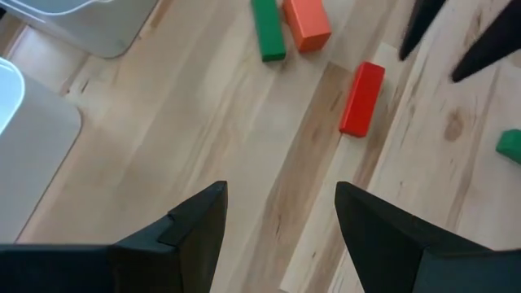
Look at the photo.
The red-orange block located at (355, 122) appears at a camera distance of 25.6 centimetres.
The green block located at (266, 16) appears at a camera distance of 26.8 centimetres.
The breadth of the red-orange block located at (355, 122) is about 2.7 centimetres.
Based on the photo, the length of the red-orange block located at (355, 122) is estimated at 7.5 centimetres.
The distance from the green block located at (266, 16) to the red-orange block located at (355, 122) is 14.0 centimetres.
